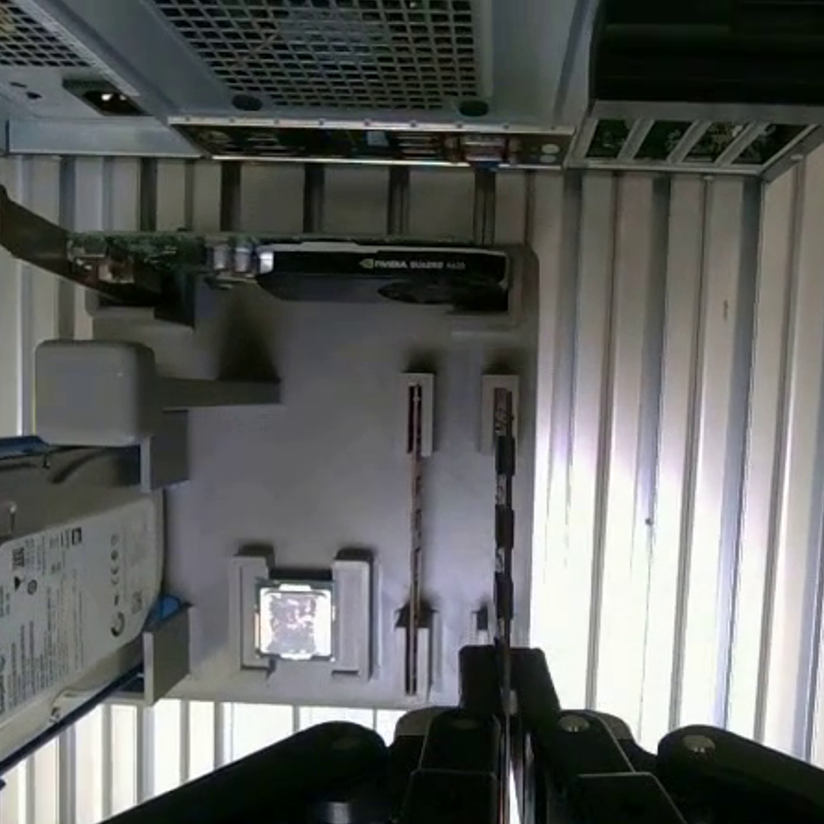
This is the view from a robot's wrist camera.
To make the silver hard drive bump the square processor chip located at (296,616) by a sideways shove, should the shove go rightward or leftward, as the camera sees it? rightward
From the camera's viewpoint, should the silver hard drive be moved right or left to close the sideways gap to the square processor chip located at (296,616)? right
